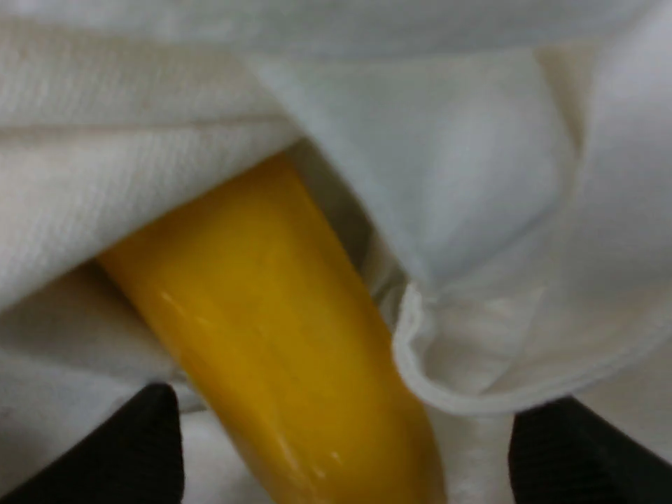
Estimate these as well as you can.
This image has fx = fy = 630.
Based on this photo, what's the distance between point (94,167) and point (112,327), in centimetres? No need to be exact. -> About 4 centimetres, straight-line.
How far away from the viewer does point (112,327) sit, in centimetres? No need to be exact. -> About 11 centimetres.
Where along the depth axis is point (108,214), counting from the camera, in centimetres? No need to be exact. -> It's 9 centimetres away.
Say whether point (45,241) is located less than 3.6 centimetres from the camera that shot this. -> Nope
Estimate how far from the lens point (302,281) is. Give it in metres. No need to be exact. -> 0.11 metres.
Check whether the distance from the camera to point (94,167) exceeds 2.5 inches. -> Yep
